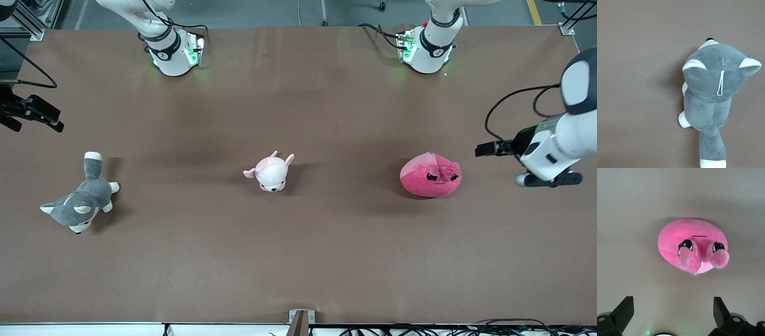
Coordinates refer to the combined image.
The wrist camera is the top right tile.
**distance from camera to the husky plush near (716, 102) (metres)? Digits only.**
0.509

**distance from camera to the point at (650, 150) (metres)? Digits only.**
0.595

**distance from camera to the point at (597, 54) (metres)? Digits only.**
0.581

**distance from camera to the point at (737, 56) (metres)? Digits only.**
0.473

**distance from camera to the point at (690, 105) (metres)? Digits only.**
0.543

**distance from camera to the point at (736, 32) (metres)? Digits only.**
0.634

